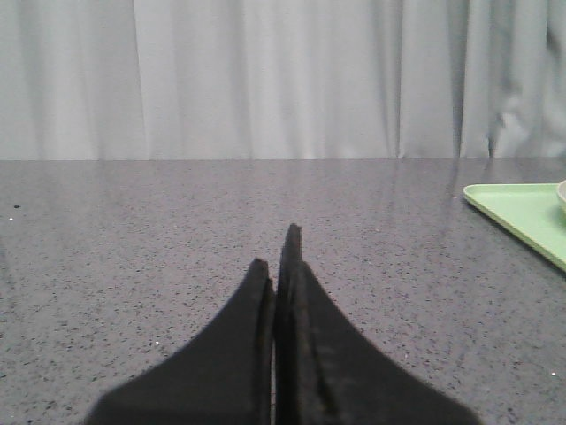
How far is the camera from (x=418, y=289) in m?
0.336

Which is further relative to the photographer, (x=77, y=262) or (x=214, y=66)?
(x=214, y=66)

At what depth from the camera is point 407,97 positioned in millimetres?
725

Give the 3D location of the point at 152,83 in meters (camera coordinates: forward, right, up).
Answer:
(0.717, -0.216, 0.179)

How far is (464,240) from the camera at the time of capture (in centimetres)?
42.5

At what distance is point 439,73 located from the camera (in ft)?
2.349

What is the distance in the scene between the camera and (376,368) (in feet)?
0.219

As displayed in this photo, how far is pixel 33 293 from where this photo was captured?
333 mm

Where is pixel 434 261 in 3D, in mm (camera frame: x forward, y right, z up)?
(382, 132, -60)

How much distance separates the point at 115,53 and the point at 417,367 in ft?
2.143

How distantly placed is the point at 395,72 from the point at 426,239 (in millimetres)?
387

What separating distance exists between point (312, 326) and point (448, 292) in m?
0.286

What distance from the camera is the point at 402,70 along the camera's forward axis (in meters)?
0.711

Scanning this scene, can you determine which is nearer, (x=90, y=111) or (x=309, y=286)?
(x=309, y=286)

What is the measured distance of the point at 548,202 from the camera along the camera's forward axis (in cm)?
52.8

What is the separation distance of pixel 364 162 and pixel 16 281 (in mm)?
545

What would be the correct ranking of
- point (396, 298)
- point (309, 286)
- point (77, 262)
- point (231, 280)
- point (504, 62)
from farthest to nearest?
1. point (504, 62)
2. point (77, 262)
3. point (231, 280)
4. point (396, 298)
5. point (309, 286)

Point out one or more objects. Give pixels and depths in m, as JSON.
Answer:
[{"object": "tray", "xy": [523, 212], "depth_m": 0.495}]
